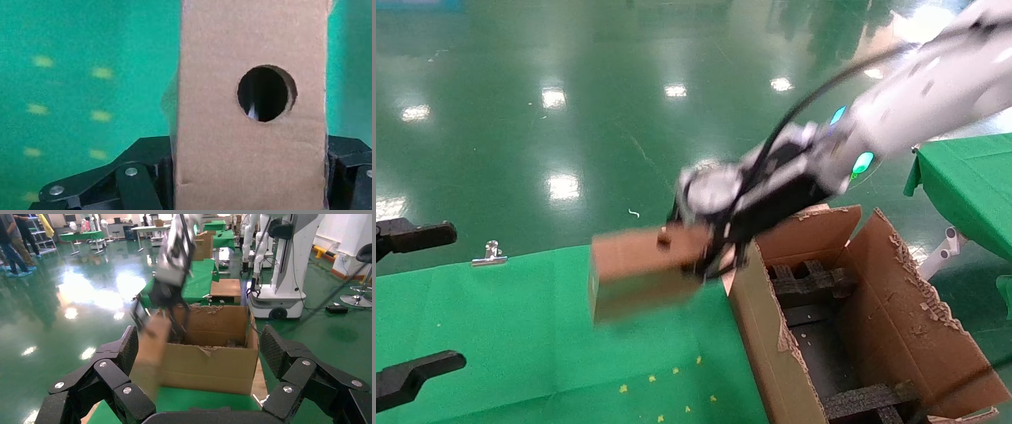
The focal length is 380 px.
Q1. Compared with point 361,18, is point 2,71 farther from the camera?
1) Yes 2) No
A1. 2

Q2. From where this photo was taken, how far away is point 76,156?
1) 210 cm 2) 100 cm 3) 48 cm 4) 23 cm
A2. 3

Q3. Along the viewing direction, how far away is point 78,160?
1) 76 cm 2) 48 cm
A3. 2

